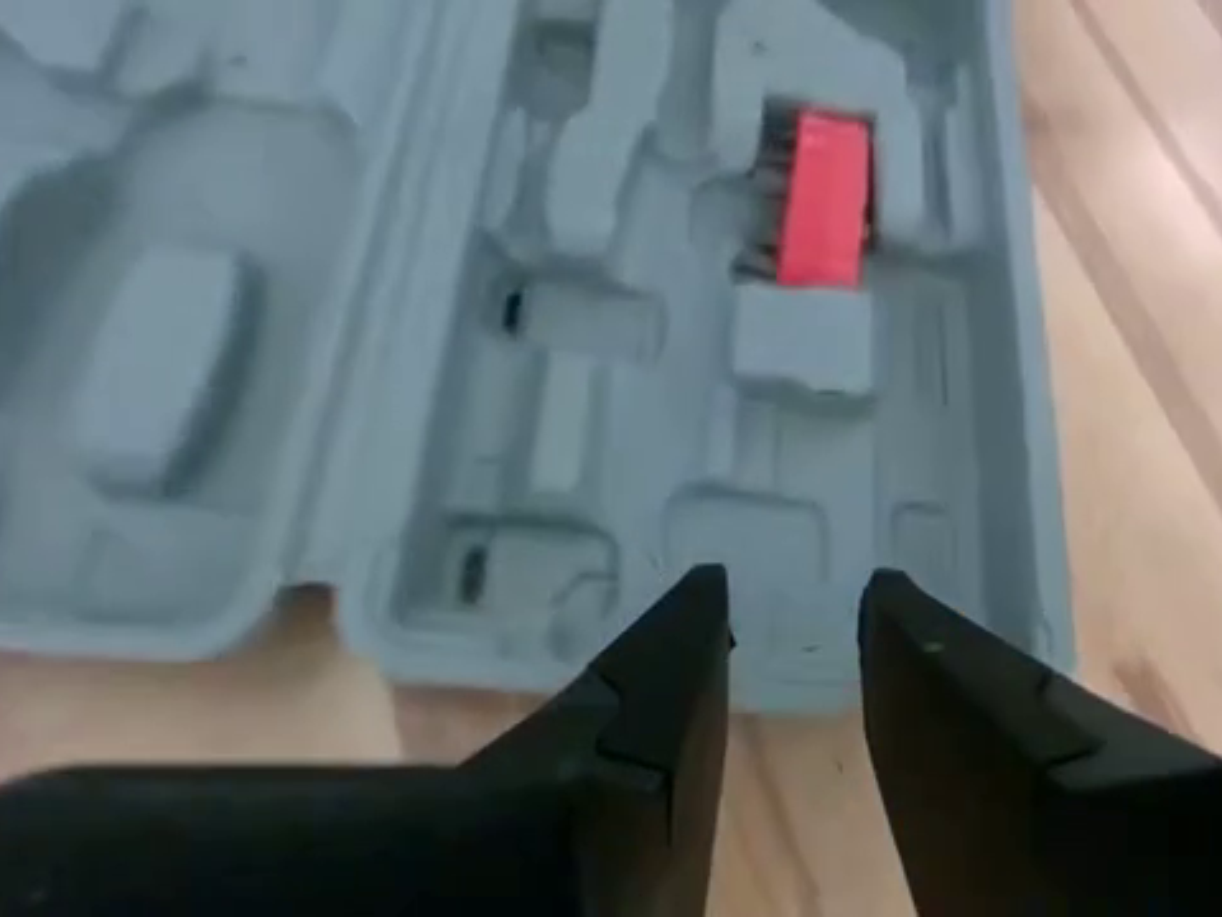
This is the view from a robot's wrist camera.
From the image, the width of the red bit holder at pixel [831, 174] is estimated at 1.7 cm.
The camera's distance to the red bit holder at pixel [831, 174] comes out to 18.2 cm.
